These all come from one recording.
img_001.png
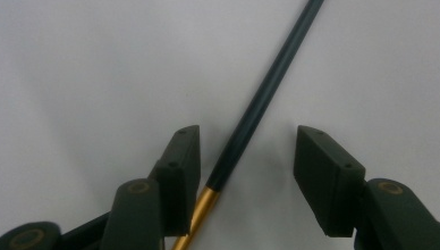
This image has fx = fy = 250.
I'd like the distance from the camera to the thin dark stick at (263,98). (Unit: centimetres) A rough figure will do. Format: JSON {"answer_cm": 11}
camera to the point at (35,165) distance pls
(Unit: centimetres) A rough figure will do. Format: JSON {"answer_cm": 12}
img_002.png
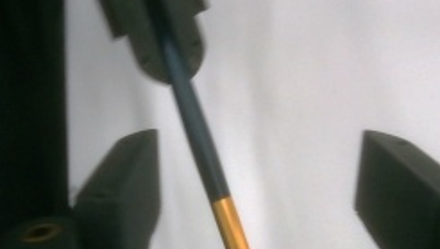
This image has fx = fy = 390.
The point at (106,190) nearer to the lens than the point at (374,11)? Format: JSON {"answer": true}
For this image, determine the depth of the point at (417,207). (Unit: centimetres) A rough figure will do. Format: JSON {"answer_cm": 8}
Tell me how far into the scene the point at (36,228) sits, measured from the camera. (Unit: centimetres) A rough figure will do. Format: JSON {"answer_cm": 7}
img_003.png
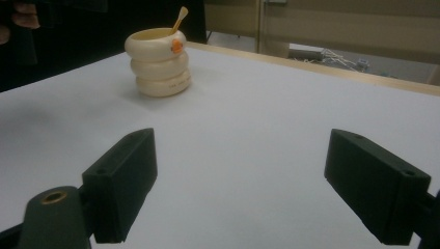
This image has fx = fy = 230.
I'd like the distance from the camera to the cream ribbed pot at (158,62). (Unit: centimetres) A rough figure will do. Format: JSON {"answer_cm": 36}
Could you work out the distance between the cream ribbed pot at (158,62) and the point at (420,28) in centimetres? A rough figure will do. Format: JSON {"answer_cm": 150}
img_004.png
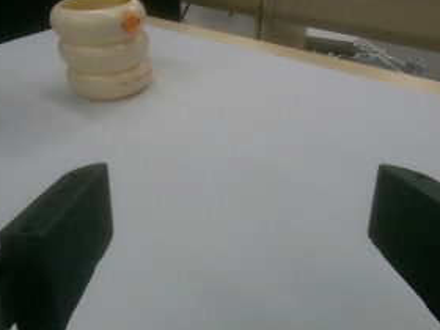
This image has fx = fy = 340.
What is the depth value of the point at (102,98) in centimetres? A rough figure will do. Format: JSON {"answer_cm": 38}
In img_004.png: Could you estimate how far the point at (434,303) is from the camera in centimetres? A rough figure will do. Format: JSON {"answer_cm": 8}
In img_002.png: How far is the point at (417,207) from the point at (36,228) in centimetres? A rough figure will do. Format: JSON {"answer_cm": 7}
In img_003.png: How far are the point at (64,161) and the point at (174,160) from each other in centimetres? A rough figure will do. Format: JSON {"answer_cm": 14}
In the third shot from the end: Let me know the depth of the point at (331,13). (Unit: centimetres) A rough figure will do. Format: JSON {"answer_cm": 21}
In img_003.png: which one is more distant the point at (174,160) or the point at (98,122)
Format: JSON {"answer": "point at (98,122)"}
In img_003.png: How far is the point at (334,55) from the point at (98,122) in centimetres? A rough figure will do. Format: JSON {"answer_cm": 246}
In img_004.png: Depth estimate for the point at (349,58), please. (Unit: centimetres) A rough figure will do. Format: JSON {"answer_cm": 224}
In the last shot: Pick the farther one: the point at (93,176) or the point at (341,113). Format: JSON {"answer": "point at (341,113)"}
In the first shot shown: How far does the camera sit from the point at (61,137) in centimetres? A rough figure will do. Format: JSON {"answer_cm": 12}
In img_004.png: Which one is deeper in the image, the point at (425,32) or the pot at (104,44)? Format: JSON {"answer": "point at (425,32)"}
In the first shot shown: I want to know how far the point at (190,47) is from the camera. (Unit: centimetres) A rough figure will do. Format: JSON {"answer_cm": 11}
